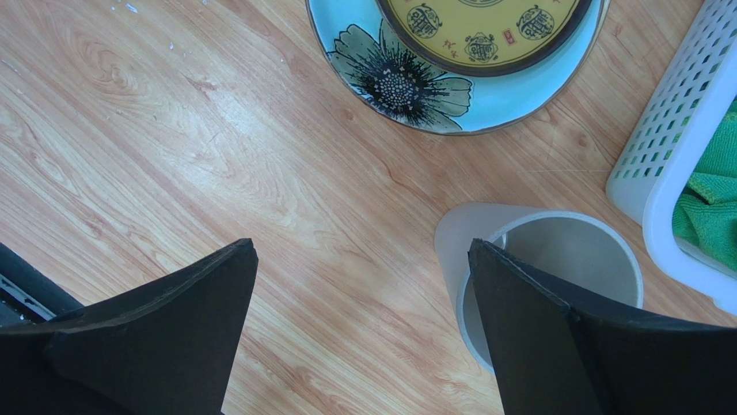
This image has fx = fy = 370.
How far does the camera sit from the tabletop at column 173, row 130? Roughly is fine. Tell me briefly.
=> 28 cm.
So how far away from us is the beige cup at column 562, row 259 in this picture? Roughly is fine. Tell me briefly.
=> Roughly 22 cm from the viewpoint.
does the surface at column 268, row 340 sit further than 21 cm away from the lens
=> Yes
